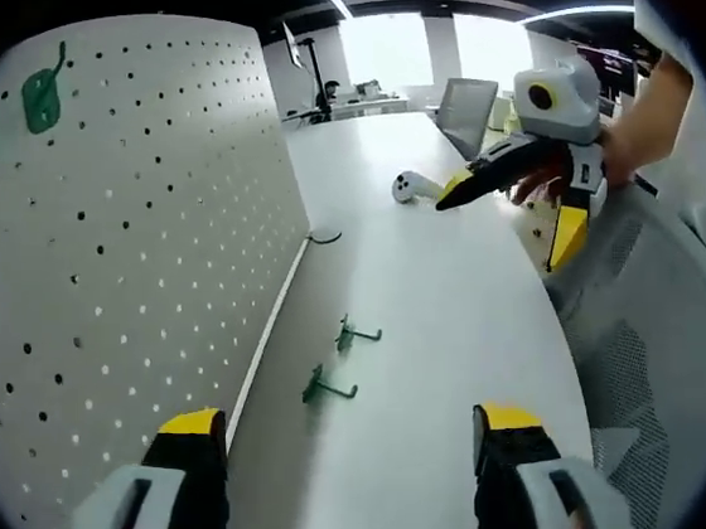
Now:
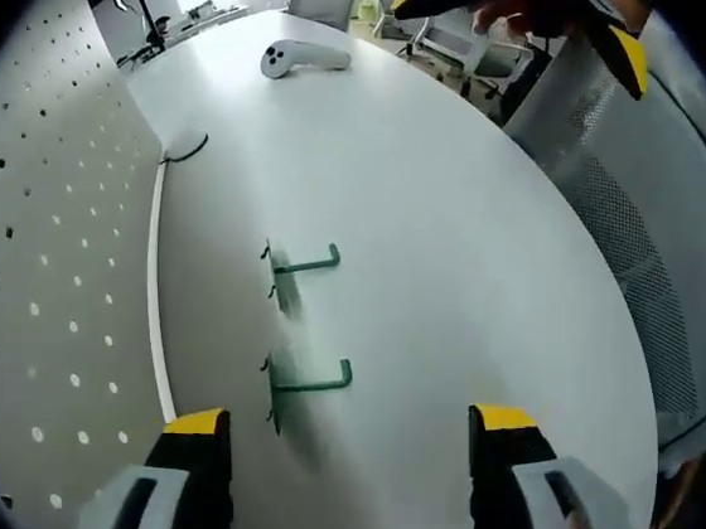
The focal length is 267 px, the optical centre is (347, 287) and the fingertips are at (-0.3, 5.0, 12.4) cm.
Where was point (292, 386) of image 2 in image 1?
[323, 384]
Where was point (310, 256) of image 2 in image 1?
[366, 331]
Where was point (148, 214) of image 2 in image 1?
[286, 269]
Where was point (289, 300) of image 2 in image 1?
[344, 347]
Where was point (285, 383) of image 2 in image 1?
[321, 381]
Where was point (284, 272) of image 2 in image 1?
[348, 333]
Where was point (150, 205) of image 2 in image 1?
[289, 266]
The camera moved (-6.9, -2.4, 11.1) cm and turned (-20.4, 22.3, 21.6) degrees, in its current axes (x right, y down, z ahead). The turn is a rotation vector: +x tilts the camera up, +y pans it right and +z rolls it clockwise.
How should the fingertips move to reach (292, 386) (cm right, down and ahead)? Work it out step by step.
Match in image 1: (323, 384)
Lens distortion: small
Corrected for the turn = (323, 384) rotated by (20.4, -22.3, -21.6) degrees = (238, 312)
Parallax in y = 312 - 386 = -74 px
Pixels from centre = 312 - 287 = 25 px
Depth = (focal length * move down - pixels from centre * move ahead) / parallax = (267 * (-2.4) - 25 * 11.1) / (-74) = (-640.8 - 277.5) / (-74) = -918.3 / (-74) = 12.4 cm
Right of the camera ~ -2.7 cm
Down from the camera ~ 4.9 cm
From the fingertips = (right, down, depth) - fingertips = (-2.7, 4.9, 12.4) - (-0.3, 5.0, 12.4) = (-2.4, -0.1, 0.0) cm
Between the fingers? maybe
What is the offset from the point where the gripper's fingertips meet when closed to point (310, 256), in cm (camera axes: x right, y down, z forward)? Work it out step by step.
Match in image 1: (366, 331)
Lens distortion: small
Corrected for the turn = (366, 331) rotated by (20.4, -22.3, -21.6) degrees = (258, 246)
Parallax in x = 258 - 310 = -52 px
Pixels from centre = 258 - 347 = -89 px
Depth = (focal length * move right - pixels from centre * move ahead) / parallax = (267 * (-6.9) - (-89) * 11.1) / (-52) = (-1842.3 - (-987.9)) / (-52) = -854.4 / (-52) = 16.4 cm
Right of the camera = (x - centre x) * depth / focal length = (310 - 347) * 16.4 / 267 = -2.3 cm
Down from the camera = (y - centre y) * depth / focal length = (256 - 287) * 16.4 / 267 = -1.9 cm
From the fingertips = (right, down, depth) - fingertips = (-2.3, -1.9, 16.4) - (-0.3, 5.0, 12.4) = (-2.0, -6.9, 4.0) cm
Between the fingers? no
